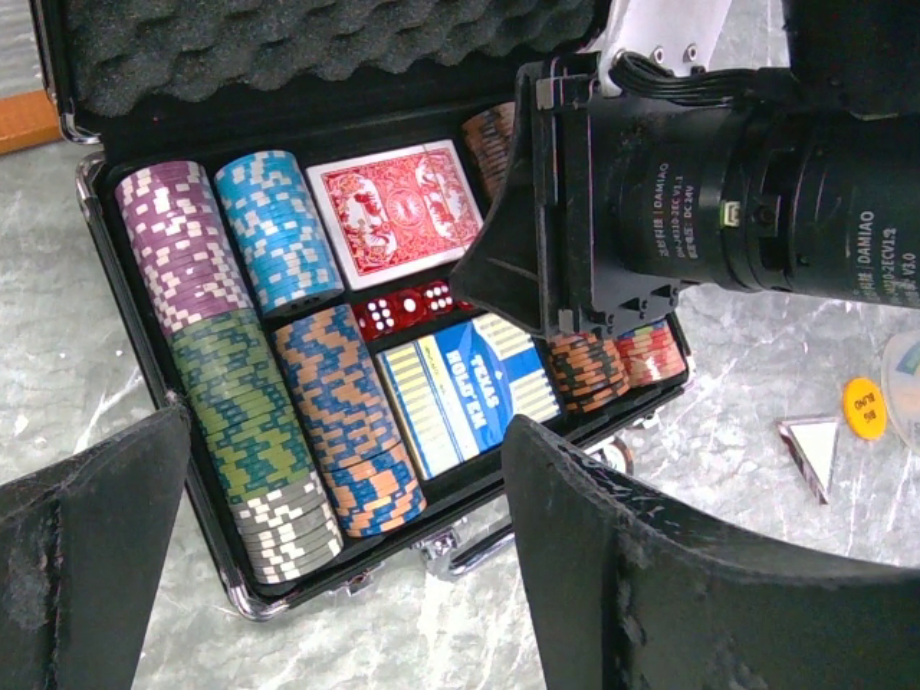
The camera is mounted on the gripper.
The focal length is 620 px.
How far ahead along the tool axis is the blue card deck from the TCP?
Options: 10 centimetres | 7 centimetres
10 centimetres
If you want to line up with the blue card deck, is it a left or a right move?
Options: right | left
right
